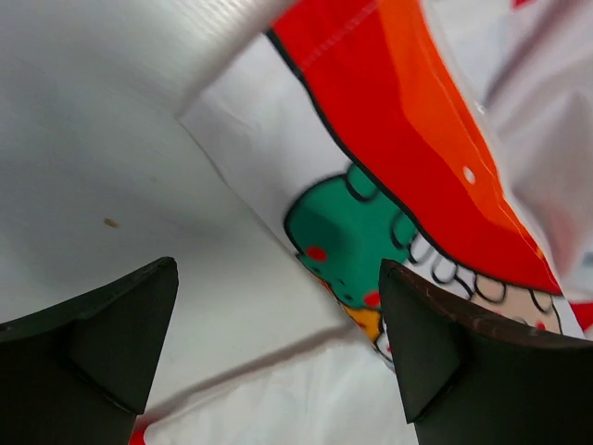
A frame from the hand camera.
what is distance of the point at [203, 398] to the camera
[A] 25.7cm
[B] 14.8cm
=> [A] 25.7cm
Given the point at [517, 111] and the point at [491, 326], return the one closer to the camera.
[A] the point at [517, 111]
[B] the point at [491, 326]
=> [B] the point at [491, 326]
quick q: the point at [473, 38] under 30cm from the cam?
[A] Yes
[B] No
=> [A] Yes
The point at [59, 145] is how far from the camera?
[A] 7.8cm
[B] 4.3cm
[C] 14.4cm
[D] 2.3cm
=> [C] 14.4cm
What depth would a depth sensor at the camera report for the point at [513, 137]?
[A] 35.3cm
[B] 22.8cm
=> [B] 22.8cm
Find the real distance, not the image one, between the point at [113, 200] and the point at [203, 398].
[A] 16.5cm
[B] 8.2cm
=> [A] 16.5cm
